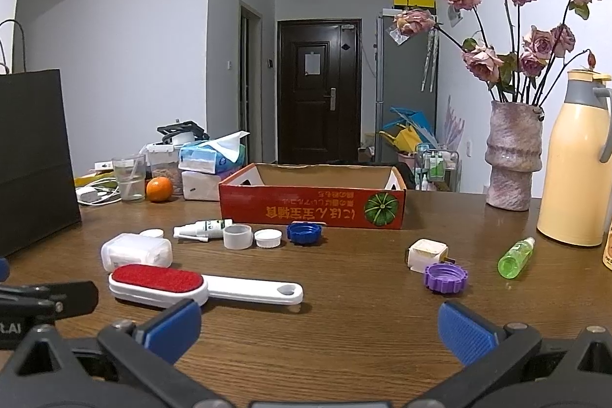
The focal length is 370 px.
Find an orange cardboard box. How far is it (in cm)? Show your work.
Position in the image: (264, 193)
Edges: (219, 193), (404, 197)
Apparent size = sqrt((404 - 219)^2 + (197 - 193)^2) = 185 px
Real size ≈ 32.0 cm
Depth = focal length * real size / apparent size = 370 * 32.0 / 185 = 64.0 cm
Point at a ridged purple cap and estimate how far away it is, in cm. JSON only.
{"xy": [441, 277], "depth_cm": 40.6}
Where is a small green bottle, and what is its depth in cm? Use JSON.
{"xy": [511, 264], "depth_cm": 44.1}
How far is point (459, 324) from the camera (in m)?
0.11
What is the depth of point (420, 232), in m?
0.61
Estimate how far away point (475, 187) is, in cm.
186.8
